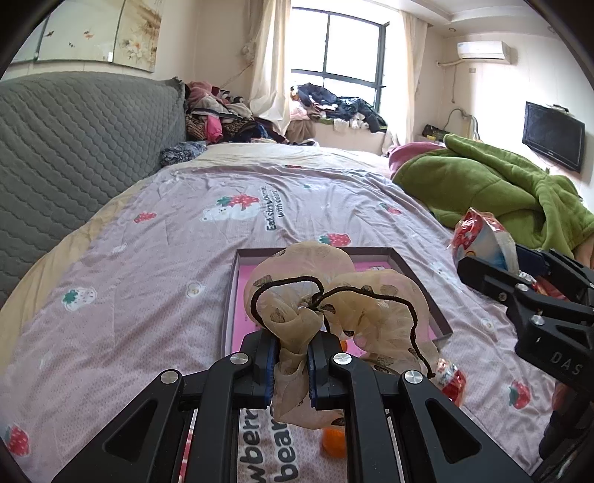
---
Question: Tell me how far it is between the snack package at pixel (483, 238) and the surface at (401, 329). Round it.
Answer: About 8 cm apart.

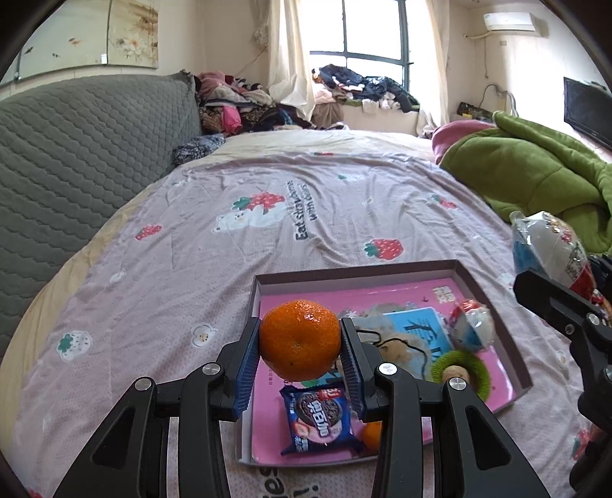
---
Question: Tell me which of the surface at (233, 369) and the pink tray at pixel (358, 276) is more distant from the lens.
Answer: The more distant is the pink tray at pixel (358, 276).

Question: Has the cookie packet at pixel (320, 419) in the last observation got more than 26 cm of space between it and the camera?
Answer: No

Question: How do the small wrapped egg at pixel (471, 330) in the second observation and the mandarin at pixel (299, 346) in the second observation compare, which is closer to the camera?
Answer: the mandarin

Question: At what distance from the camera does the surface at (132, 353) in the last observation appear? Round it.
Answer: 23 cm from the camera.

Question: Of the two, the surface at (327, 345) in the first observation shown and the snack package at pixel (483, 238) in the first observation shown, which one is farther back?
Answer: Probably the snack package at pixel (483, 238) in the first observation shown.

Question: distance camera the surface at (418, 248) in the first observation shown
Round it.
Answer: I'd say 49 cm.

